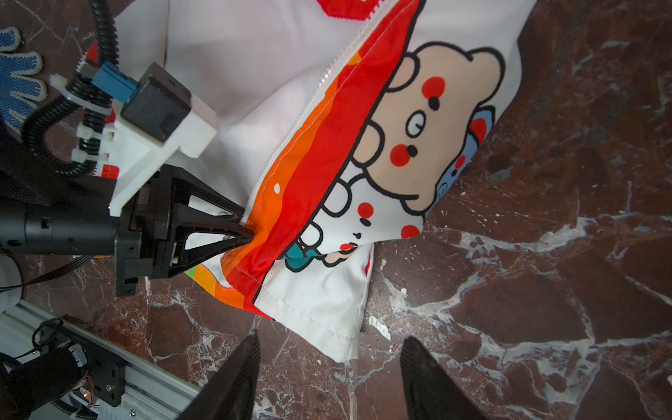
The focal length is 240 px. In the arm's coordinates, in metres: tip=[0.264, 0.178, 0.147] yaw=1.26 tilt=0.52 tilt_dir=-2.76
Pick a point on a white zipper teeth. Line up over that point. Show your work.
White zipper teeth: pixel (339, 60)
Spot straight below the gripper: (374, 260)
Offset right in the picture ~ -0.016 m
Offset up in the picture ~ 0.140 m
Picture right, in the arm's axes = (cos(yaw), sin(yaw)) = (cos(1.26), sin(1.26)) = (0.306, 0.952)
Picture up, in the arm's axes = (-sin(yaw), cos(yaw)) = (-0.952, 0.306)
Move = offset right * picture right + offset up * picture up = -0.016 * (0.306, 0.952) + 0.140 * (-0.952, 0.306) = (-0.138, 0.028) m
Goal = tip + move = (0.264, 0.178) + (-0.138, 0.028) = (0.126, 0.206) m
Length of the move = sqrt((-0.138)**2 + 0.028**2) = 0.141 m
Lined up to begin with (within 0.02 m)? 0.141 >= 0.02, so no
